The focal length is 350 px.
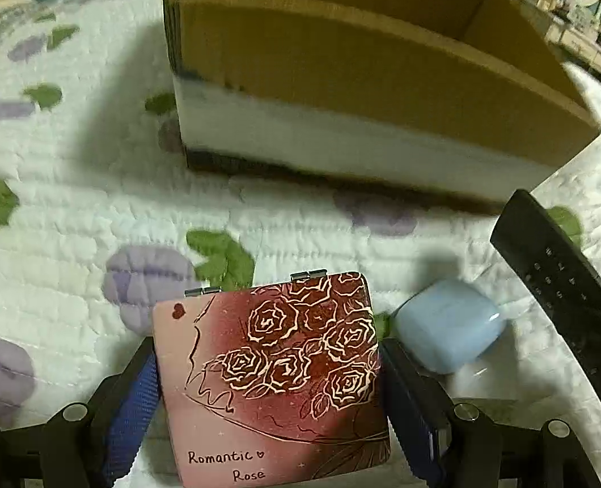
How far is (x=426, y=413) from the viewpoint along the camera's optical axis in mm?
76

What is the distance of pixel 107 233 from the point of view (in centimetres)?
15.1

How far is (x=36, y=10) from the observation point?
26.2 centimetres

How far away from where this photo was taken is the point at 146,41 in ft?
0.77

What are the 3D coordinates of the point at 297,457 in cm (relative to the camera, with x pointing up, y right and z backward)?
(-6.5, 0.0, -9.3)

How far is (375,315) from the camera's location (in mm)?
172

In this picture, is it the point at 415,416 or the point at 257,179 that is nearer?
the point at 415,416

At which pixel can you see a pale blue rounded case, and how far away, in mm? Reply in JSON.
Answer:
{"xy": [450, 324], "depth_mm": 150}

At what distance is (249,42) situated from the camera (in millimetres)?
111

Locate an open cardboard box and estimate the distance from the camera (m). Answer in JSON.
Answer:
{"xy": [373, 63], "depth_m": 0.119}

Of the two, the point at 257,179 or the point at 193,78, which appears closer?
the point at 193,78

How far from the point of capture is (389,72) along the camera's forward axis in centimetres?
12.2

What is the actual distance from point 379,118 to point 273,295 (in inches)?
3.56

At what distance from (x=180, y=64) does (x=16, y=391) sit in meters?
0.15

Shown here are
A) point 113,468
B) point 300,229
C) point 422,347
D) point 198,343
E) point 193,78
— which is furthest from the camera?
point 300,229

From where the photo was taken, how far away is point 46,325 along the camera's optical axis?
0.12 m

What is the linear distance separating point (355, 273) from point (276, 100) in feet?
0.26

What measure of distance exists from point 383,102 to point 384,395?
0.11 metres

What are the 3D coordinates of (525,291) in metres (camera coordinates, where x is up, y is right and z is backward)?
(-0.028, 0.141, -0.184)
